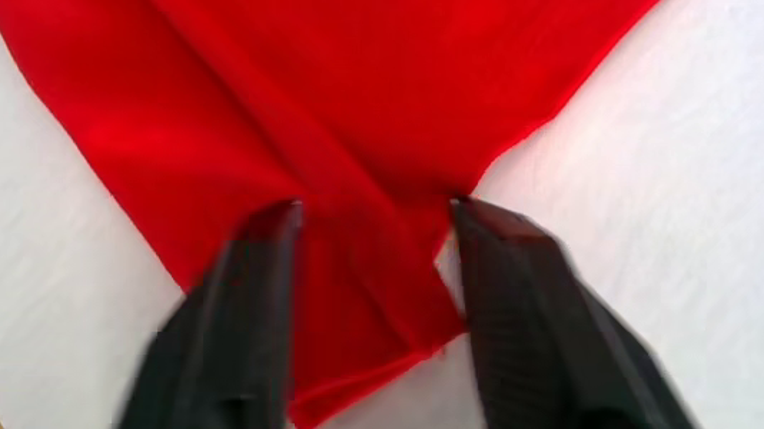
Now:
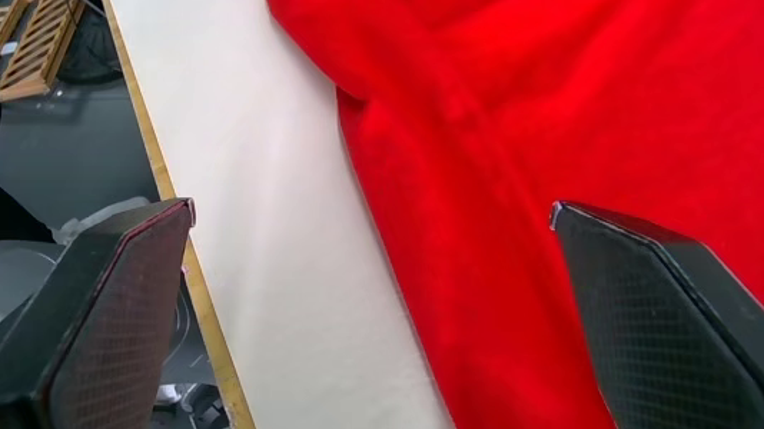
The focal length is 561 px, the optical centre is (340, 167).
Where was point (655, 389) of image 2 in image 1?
on the gripper
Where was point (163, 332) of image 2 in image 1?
on the gripper
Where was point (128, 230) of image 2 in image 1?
on the gripper
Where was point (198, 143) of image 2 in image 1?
out of view
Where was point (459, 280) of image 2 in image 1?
out of view
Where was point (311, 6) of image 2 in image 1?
out of view
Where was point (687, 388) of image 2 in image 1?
on the gripper
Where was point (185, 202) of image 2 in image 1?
on the gripper
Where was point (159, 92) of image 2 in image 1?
out of view
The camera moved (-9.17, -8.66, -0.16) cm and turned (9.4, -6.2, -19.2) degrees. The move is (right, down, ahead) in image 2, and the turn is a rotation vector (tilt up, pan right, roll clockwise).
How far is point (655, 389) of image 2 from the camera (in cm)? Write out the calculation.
In image 1: it moves with the camera, so can't triangulate
Depth by eye: about 7.1 cm
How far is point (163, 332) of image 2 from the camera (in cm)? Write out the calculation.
In image 1: it moves with the camera, so can't triangulate
Depth by eye: about 9.1 cm
